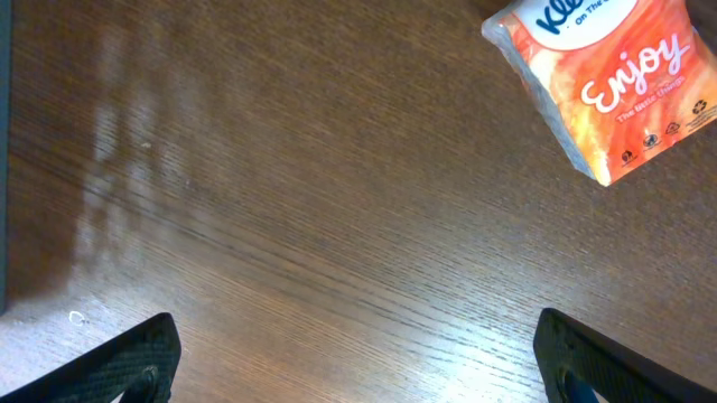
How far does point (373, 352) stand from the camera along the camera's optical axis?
0.213 metres

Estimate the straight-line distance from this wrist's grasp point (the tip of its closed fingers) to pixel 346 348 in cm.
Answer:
13.1

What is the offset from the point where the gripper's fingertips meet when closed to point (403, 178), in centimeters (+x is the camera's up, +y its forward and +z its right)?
(4.5, 7.9, 2.2)

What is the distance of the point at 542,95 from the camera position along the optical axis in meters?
0.131

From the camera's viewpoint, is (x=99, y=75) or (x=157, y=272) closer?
(x=99, y=75)

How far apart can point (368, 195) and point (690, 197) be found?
14.3 cm

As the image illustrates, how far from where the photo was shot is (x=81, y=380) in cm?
6.3

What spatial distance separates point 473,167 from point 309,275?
0.339ft

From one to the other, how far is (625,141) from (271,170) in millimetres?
148

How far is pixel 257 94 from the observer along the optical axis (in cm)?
17.0

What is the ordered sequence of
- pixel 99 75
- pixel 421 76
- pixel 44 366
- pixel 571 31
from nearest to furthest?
pixel 571 31 → pixel 421 76 → pixel 99 75 → pixel 44 366

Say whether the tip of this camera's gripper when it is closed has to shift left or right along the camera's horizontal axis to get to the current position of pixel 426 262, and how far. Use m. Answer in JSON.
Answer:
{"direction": "right", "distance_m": 0.036}

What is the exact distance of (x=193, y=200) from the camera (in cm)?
19.5

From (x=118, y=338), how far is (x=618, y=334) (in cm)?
21.9

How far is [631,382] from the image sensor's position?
0.207ft

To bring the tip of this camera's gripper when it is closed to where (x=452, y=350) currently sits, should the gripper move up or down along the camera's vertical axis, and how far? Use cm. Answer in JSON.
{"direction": "down", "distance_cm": 5.0}

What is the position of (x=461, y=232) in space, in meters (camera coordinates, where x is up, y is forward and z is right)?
(-0.015, 0.179, 0.050)

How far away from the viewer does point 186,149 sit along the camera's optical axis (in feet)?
0.607

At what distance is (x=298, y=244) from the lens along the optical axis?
0.640 ft

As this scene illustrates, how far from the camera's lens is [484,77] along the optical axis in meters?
0.154

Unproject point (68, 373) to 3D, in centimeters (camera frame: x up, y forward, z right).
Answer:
(-3.0, 6.4, -5.1)

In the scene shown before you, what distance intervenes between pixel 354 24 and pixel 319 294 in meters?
0.139

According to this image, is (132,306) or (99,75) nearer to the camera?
(99,75)

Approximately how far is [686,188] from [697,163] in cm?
1.1

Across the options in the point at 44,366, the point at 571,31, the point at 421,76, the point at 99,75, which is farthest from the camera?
the point at 44,366

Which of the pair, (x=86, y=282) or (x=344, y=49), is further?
(x=86, y=282)

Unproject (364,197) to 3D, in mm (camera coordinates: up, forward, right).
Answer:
(2, 180, 3)
